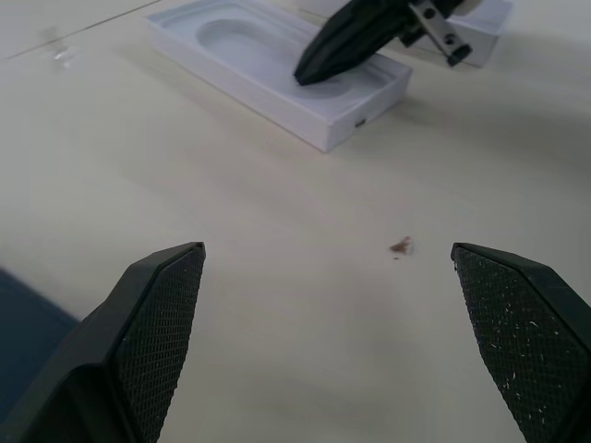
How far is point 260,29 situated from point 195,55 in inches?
2.80

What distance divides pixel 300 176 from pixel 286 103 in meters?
0.044

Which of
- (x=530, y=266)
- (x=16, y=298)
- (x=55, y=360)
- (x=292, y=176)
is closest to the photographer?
(x=55, y=360)

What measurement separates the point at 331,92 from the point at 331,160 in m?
0.056

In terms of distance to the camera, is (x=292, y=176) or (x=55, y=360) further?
(x=292, y=176)

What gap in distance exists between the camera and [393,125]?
0.241 meters

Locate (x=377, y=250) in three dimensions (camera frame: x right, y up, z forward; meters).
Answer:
(0.038, -0.013, 0.169)

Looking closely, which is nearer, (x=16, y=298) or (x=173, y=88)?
(x=16, y=298)

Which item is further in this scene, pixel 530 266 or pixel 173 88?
pixel 173 88

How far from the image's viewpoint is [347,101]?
235 millimetres

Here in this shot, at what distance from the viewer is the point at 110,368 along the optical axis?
0.055 m

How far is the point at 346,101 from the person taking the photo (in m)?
0.234

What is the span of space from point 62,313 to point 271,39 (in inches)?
9.47

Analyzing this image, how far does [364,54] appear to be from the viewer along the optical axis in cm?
22.9

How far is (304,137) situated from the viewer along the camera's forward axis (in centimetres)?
21.5

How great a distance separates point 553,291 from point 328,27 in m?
0.211

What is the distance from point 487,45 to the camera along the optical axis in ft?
0.924

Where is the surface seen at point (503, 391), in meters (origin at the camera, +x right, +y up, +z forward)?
(0.045, -0.037, 0.077)

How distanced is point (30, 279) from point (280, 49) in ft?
0.739

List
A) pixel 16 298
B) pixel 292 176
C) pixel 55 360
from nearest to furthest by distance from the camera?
pixel 55 360
pixel 16 298
pixel 292 176

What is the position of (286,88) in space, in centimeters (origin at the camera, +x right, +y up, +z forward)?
(-0.6, 9.1, 24.4)

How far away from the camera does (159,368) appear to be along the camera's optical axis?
0.228ft

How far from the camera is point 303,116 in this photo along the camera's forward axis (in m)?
0.206
